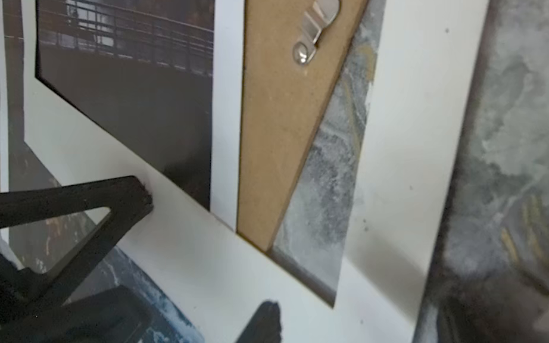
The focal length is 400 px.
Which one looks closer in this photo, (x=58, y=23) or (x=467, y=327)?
(x=467, y=327)

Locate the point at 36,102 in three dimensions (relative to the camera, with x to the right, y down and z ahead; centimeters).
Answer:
(-15.3, -4.6, 29.9)

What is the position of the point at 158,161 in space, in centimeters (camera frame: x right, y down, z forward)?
(-4.8, -0.6, 18.7)

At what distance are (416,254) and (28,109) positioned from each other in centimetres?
30.1

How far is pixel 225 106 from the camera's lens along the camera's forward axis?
0.144 m

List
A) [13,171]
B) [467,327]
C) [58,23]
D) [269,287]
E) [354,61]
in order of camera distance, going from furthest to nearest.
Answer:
[13,171] > [58,23] > [269,287] > [354,61] > [467,327]

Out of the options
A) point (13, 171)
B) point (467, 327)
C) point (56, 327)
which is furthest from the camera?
point (13, 171)

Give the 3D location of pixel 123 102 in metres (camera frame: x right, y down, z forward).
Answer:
(-0.068, -0.032, 0.202)

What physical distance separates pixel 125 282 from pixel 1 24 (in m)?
0.227

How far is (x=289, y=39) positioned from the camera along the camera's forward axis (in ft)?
0.381

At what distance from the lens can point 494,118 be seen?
0.255ft

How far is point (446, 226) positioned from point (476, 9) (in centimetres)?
4.8

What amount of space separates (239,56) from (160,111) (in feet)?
0.188

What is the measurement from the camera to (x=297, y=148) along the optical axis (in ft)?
0.406

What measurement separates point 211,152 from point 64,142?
15.4 cm

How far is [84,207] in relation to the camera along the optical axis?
18.5 centimetres

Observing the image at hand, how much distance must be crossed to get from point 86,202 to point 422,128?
5.65 inches

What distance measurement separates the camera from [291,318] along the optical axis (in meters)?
0.143

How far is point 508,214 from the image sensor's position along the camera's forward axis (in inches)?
3.16

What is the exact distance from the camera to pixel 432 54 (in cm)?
8.5

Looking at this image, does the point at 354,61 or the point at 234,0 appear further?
the point at 234,0

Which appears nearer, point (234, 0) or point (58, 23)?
point (234, 0)

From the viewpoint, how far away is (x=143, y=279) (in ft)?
0.718
